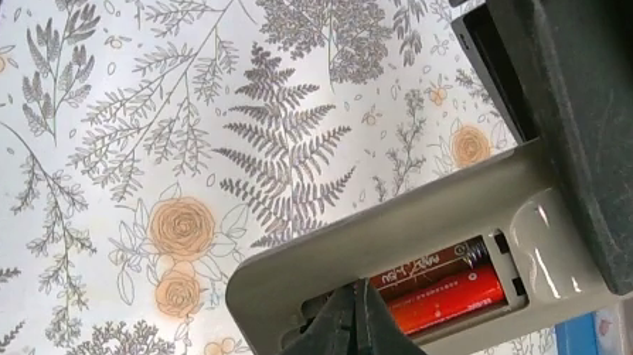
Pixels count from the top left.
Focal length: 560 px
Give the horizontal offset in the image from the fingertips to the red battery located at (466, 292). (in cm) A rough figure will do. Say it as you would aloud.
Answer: Three centimetres to the right
